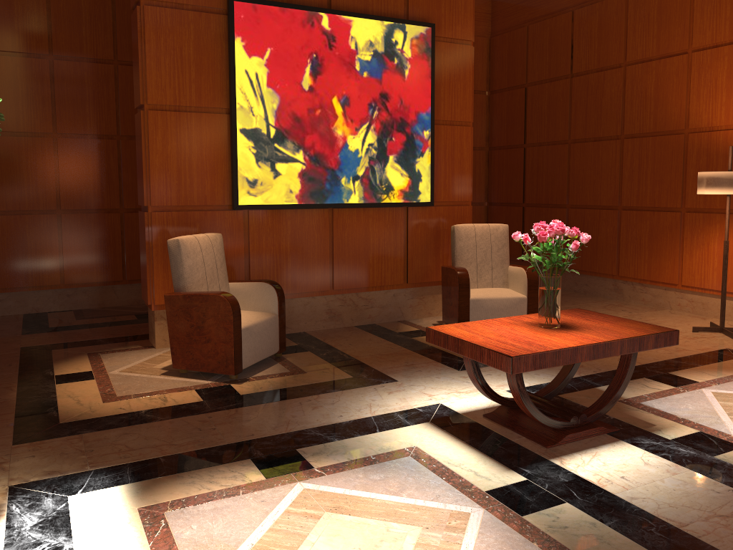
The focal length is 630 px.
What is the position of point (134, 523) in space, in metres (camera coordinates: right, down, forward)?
(-0.91, 1.07, 2.49)

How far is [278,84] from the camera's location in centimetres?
539

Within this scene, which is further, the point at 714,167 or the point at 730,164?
the point at 714,167

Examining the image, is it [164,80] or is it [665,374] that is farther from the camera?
[164,80]

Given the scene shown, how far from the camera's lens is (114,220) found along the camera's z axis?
698 centimetres

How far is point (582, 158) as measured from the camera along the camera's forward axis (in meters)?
7.70

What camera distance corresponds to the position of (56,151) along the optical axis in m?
6.69

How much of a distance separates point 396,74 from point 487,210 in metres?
3.93

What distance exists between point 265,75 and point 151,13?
3.26ft

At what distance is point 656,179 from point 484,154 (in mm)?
2876

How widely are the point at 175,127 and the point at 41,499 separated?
3159 mm

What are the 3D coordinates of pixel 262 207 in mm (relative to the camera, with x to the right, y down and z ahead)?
(-889, -361, 5412)

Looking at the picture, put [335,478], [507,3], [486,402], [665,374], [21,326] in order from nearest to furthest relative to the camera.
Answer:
[335,478] < [486,402] < [665,374] < [21,326] < [507,3]

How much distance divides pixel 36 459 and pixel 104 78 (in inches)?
191

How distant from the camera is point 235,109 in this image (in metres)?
5.23

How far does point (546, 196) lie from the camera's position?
27.1 ft

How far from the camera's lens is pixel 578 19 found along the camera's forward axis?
25.1 feet

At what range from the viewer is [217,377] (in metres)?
4.42

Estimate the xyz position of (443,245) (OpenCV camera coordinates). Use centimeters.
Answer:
(78, -4, 639)

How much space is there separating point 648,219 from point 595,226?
0.74 metres

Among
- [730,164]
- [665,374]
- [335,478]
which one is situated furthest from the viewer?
[730,164]

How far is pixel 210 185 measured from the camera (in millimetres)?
5263

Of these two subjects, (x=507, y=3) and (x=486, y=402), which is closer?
(x=486, y=402)
